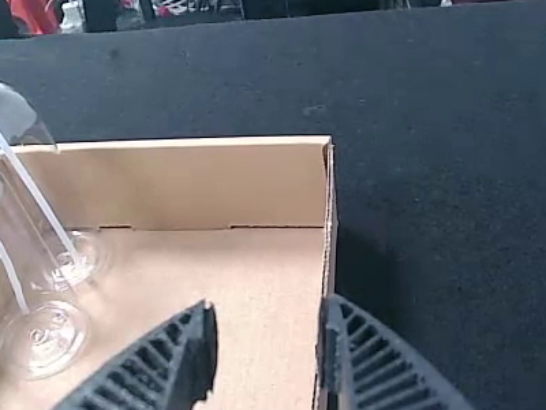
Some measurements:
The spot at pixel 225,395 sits 10.8 in from the camera.
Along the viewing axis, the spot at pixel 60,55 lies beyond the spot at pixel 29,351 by 9.0 in.
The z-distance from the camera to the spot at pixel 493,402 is 9.9 in.
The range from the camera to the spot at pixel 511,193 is 13.1 in.
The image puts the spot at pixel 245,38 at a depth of 19.0 in.
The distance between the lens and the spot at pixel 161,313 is 12.2 in.
